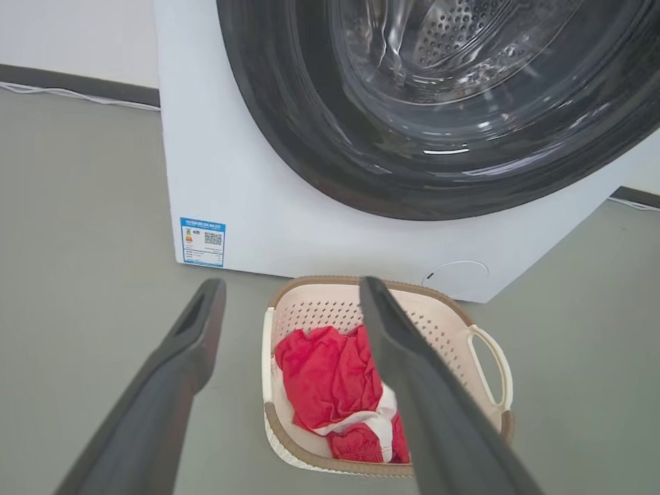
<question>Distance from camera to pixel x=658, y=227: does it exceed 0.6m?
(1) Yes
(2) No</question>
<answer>(1)</answer>
